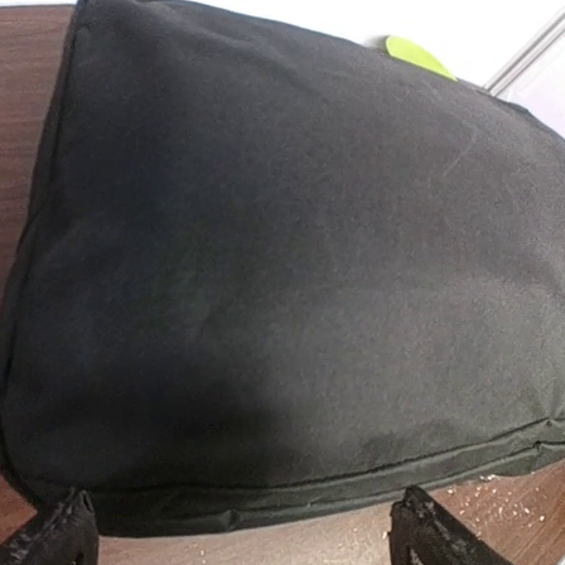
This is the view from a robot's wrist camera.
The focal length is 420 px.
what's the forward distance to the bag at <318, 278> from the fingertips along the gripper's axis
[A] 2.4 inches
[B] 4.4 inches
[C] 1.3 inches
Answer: [A] 2.4 inches
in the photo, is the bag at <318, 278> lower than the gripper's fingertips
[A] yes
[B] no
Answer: [B] no
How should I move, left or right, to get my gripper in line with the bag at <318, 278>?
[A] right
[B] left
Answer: [A] right
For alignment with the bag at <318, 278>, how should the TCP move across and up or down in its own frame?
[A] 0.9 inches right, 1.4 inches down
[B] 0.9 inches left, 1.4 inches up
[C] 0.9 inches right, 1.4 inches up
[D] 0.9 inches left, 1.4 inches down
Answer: [C] 0.9 inches right, 1.4 inches up
